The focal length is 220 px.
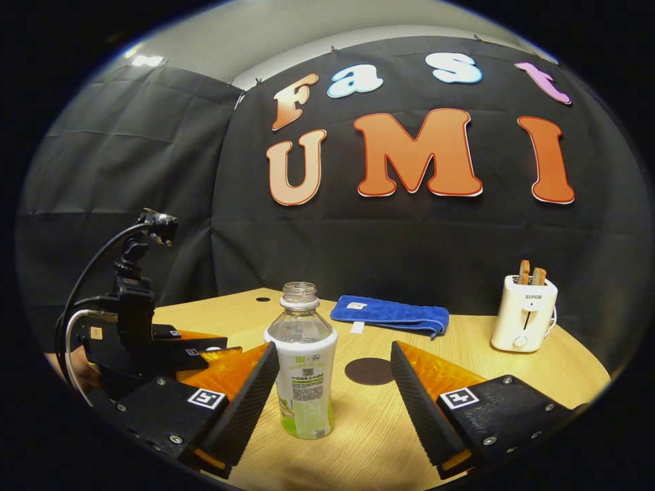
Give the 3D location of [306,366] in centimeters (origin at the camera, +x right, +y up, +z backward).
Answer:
(-1.6, -9.8, -13.2)

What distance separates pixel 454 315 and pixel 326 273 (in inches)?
15.61

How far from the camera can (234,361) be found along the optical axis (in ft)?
0.354

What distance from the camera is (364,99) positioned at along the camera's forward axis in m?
0.541

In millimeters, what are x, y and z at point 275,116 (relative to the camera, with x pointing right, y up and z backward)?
(-213, 598, -722)

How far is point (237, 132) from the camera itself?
78.8 centimetres

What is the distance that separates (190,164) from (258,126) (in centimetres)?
34.4

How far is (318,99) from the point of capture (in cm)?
62.5

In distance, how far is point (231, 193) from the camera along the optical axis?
30.67 inches

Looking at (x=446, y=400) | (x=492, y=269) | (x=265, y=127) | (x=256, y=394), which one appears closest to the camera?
(x=446, y=400)

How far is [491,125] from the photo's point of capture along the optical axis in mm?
358

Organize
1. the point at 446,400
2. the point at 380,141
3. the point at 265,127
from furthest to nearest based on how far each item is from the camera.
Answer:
the point at 265,127 → the point at 380,141 → the point at 446,400

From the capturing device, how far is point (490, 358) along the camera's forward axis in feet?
0.846

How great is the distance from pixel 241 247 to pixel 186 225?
0.284 meters

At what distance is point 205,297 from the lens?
2.665ft

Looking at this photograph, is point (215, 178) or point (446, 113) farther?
point (215, 178)

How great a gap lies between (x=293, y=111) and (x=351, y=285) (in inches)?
29.39

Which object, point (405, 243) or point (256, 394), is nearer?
point (256, 394)

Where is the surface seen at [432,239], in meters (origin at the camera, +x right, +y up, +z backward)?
(0.256, 0.017, -0.486)

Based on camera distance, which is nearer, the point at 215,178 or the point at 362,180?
the point at 362,180

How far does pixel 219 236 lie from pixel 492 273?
36.06 inches

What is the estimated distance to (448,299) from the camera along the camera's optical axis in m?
0.479

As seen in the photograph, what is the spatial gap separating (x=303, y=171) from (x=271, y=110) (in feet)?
1.395
